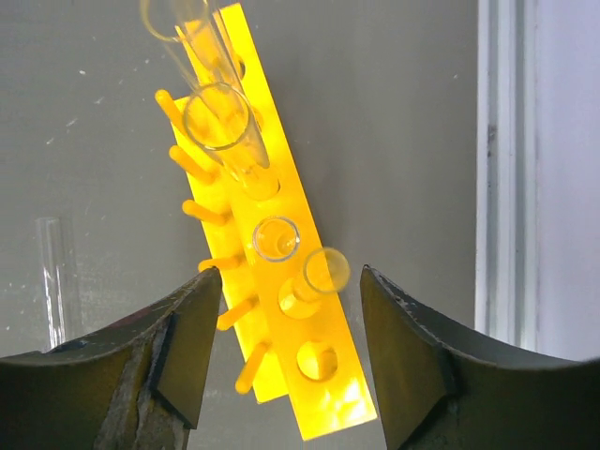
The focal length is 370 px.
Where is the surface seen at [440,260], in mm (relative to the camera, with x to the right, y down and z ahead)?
(106, 24, 276)

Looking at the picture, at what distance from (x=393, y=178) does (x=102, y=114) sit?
0.235m

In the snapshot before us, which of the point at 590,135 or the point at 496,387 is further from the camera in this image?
the point at 590,135

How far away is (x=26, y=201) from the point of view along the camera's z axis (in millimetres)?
286

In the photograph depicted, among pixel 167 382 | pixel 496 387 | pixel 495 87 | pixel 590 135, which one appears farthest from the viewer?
pixel 495 87

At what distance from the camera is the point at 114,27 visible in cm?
29.7

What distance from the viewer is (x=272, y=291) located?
7.30 inches

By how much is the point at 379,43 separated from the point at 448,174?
0.388 ft

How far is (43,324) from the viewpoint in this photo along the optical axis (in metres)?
0.277

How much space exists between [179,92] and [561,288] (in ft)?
1.121

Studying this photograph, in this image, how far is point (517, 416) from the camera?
0.051m

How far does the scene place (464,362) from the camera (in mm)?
63

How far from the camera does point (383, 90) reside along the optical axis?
0.943 ft

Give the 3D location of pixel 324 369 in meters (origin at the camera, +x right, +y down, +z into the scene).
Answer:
(0.012, 0.070, 0.180)

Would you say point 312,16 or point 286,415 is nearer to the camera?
point 286,415

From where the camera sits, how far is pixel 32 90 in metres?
0.294

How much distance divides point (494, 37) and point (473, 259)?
186 millimetres

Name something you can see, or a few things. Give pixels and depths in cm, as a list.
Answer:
- rack (328, 403): 17.8 cm
